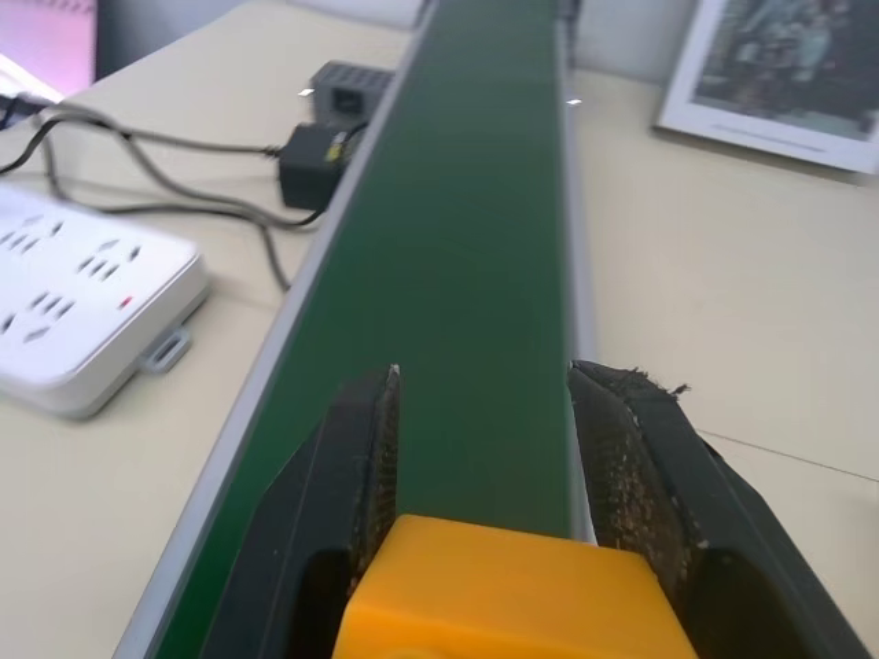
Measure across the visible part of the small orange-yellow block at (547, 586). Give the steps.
True span ~ 3.5 cm
Edge pixels: (357, 586), (659, 586)
Apparent span = 659 - 357 = 302 px
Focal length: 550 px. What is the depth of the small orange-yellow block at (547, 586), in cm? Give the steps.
Depth = focal length * true span / apparent span = 550 * 3.5 / 302 = 6.4 cm
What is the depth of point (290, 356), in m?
0.176
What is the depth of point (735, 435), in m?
0.244
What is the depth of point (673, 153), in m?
0.438
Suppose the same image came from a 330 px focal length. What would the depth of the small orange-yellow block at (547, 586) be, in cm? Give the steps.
Depth = focal length * true span / apparent span = 330 * 3.5 / 302 = 3.8 cm
